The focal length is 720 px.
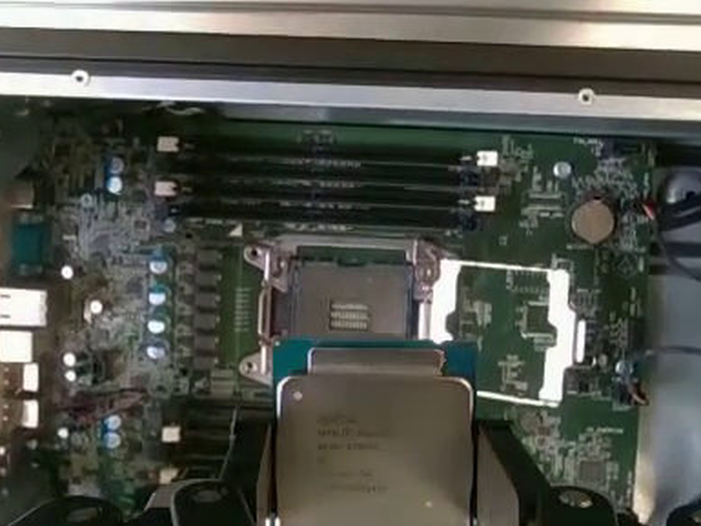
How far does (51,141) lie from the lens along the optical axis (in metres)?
0.341

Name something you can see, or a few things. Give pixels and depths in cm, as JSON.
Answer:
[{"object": "cpu", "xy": [372, 459], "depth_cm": 16.0}]

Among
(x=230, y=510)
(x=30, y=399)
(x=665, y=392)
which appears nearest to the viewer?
(x=230, y=510)

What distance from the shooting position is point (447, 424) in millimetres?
161

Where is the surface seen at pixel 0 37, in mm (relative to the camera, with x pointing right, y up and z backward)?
(-96, 62, -189)

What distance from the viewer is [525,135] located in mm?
348

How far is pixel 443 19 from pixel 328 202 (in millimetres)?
163

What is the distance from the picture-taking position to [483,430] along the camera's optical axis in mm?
158

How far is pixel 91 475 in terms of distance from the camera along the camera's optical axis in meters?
0.357

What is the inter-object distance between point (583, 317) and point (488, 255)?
5.5 cm

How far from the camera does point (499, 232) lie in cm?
35.1

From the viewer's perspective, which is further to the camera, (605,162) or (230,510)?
(605,162)

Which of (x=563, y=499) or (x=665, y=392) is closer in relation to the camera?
(x=563, y=499)

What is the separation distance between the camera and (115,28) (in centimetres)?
18.9

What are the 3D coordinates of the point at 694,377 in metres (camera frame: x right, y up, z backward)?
(0.175, -0.058, -0.375)

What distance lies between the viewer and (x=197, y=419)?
349 millimetres

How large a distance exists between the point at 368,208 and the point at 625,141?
12.7 centimetres

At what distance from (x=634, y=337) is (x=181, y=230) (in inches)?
8.92
